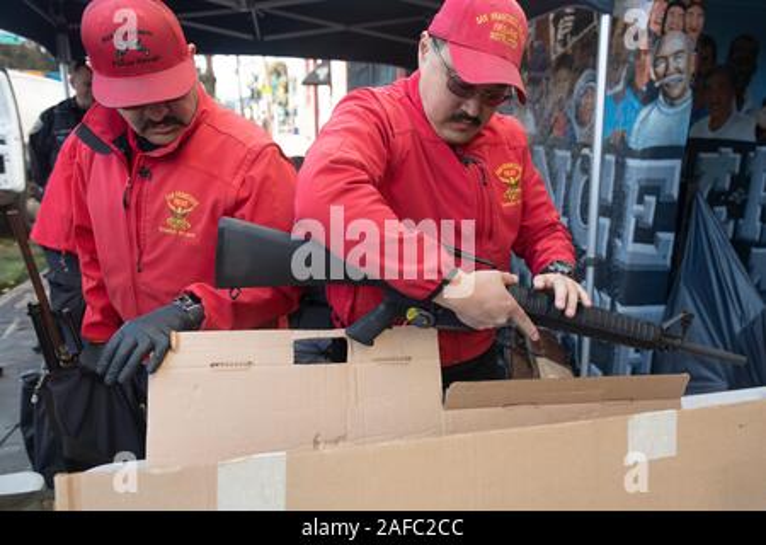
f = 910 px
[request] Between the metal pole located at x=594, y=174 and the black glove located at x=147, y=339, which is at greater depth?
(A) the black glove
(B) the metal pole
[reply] B
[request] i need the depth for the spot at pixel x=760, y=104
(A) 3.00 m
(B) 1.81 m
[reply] A
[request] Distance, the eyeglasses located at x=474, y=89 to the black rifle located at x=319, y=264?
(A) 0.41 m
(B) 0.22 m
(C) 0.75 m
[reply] A
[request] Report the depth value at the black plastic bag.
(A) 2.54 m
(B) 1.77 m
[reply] B
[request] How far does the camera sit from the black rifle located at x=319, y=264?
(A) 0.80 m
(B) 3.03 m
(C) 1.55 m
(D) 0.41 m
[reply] C
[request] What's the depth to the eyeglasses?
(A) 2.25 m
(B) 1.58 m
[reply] B
